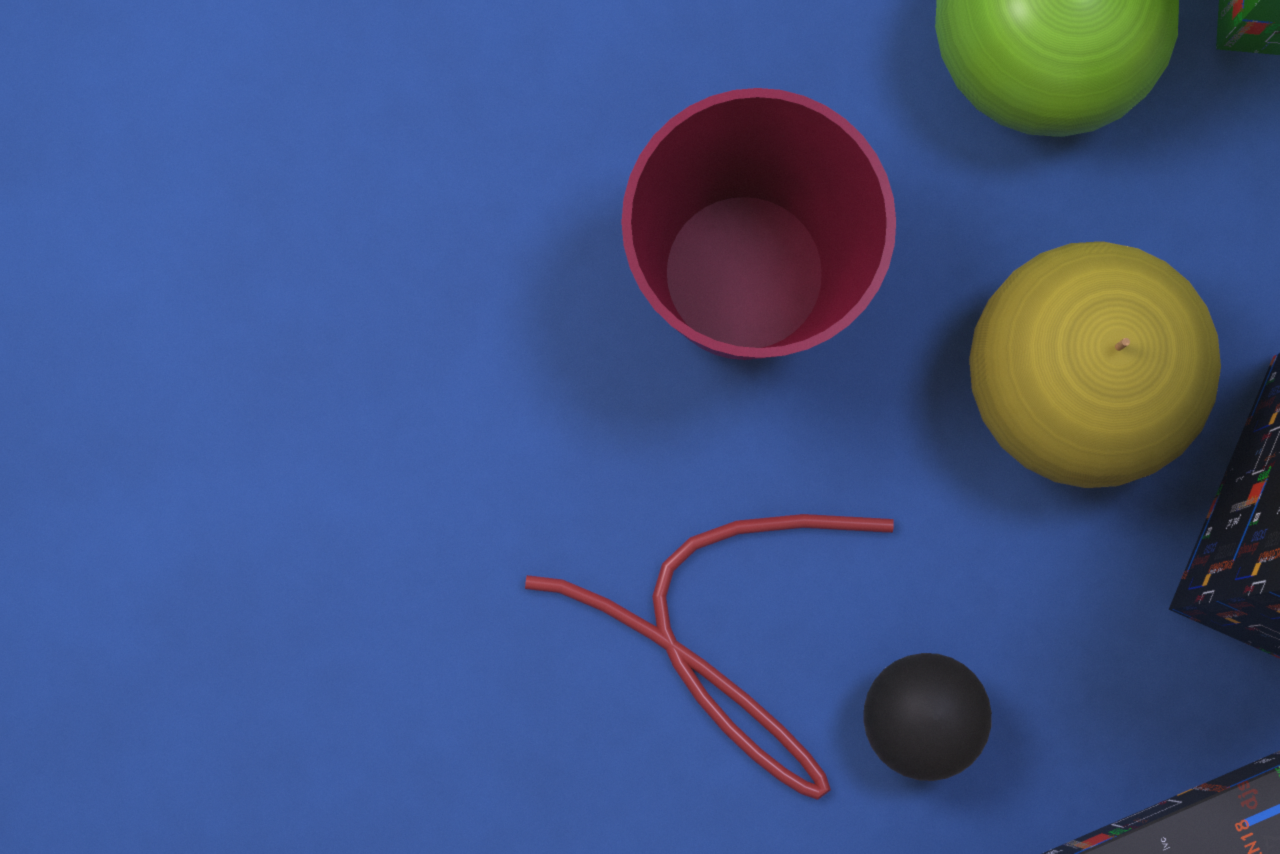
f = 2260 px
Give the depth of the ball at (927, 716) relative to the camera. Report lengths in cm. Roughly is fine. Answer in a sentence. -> The range from the camera to the ball at (927, 716) is 74 centimetres.
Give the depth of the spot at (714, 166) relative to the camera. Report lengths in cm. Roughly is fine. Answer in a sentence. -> The range from the camera to the spot at (714, 166) is 77 centimetres.
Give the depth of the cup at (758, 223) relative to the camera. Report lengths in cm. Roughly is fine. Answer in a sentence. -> The range from the camera to the cup at (758, 223) is 80 centimetres.
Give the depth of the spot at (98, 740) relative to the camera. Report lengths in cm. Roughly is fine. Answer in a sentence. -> The range from the camera to the spot at (98, 740) is 78 centimetres.
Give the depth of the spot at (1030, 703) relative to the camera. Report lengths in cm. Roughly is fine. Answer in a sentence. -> The range from the camera to the spot at (1030, 703) is 78 centimetres.
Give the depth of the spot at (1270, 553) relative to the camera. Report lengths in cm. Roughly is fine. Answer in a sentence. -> The range from the camera to the spot at (1270, 553) is 68 centimetres.
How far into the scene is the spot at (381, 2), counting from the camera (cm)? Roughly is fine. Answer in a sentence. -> From the lens, the spot at (381, 2) is about 81 centimetres away.
